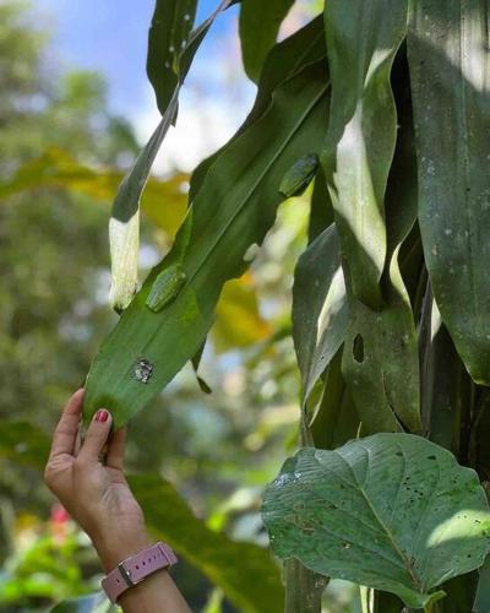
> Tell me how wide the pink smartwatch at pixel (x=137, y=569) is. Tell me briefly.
About 0.02 meters across.
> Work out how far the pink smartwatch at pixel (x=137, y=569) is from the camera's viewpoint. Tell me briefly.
Somewhere near 1.46 meters.
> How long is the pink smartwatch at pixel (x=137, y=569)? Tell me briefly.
Roughly 0.07 meters at its longest.
